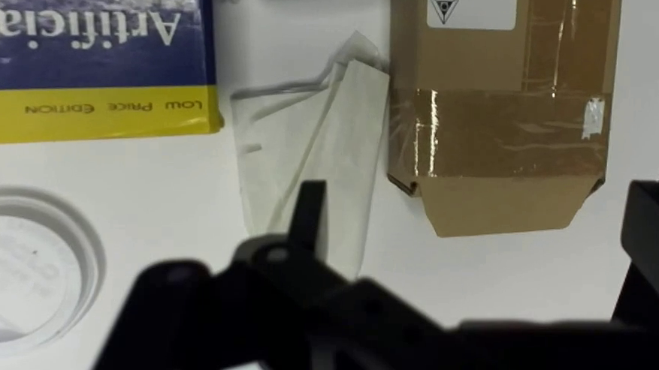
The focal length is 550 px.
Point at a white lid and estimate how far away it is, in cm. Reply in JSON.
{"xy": [3, 256], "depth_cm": 27.8}
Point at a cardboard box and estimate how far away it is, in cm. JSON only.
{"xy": [507, 7], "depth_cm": 30.3}
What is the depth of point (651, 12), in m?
0.412
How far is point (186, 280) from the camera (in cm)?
10.5
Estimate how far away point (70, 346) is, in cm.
31.1
